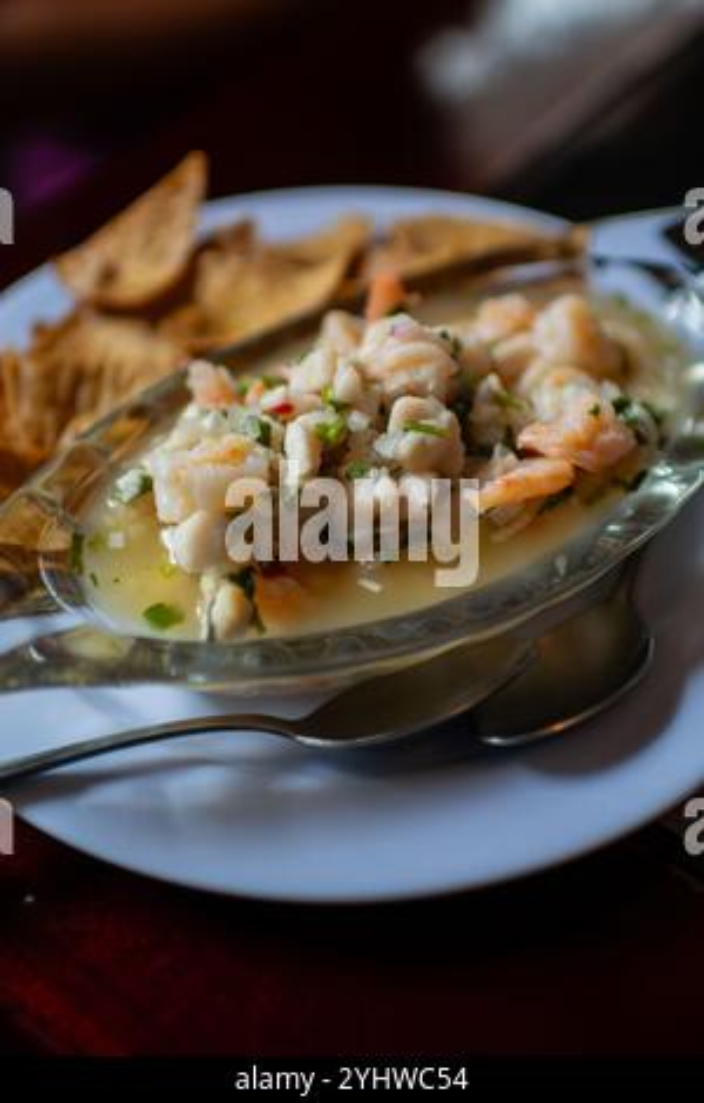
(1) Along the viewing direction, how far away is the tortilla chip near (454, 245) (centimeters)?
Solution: 60.8
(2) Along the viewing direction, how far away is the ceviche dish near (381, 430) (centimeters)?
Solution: 50.4
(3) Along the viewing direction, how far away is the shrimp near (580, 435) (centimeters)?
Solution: 49.8
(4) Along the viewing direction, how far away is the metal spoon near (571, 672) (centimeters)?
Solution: 46.0
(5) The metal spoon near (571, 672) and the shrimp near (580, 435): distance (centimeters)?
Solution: 7.1
